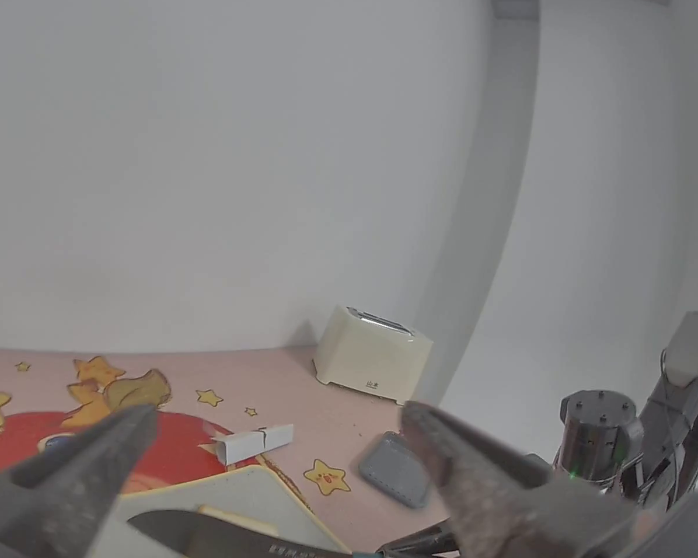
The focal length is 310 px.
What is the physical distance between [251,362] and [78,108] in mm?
523

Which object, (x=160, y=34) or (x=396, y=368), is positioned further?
(x=396, y=368)

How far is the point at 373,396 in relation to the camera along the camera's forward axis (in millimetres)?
666

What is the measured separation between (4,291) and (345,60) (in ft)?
2.470

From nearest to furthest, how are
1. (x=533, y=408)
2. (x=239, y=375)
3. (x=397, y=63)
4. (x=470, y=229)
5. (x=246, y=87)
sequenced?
1. (x=246, y=87)
2. (x=239, y=375)
3. (x=397, y=63)
4. (x=533, y=408)
5. (x=470, y=229)

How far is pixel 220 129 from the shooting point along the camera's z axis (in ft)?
1.334

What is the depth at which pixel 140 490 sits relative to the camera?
20.1 centimetres

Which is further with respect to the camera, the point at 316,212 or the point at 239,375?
the point at 316,212

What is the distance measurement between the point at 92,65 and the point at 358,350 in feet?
2.158

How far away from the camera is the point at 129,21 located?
233 mm

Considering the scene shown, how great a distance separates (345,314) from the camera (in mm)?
644

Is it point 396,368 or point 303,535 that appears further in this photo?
point 396,368

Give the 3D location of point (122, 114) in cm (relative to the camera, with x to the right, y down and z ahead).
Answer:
(-27.4, -21.0, 27.7)

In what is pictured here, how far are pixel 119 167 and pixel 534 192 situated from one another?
149.2 centimetres

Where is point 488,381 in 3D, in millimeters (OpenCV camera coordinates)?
(615, 439, 1291)

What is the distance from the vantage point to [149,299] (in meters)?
0.392

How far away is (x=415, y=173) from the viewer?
1.002 meters

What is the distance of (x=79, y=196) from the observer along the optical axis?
26.6cm

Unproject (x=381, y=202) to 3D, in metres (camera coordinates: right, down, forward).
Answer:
(0.099, -0.216, 0.868)

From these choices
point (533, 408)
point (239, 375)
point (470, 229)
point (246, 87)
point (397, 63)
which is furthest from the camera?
point (470, 229)

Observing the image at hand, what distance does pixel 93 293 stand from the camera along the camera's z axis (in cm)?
31.7

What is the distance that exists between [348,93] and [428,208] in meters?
0.650

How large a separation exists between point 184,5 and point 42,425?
0.559 meters
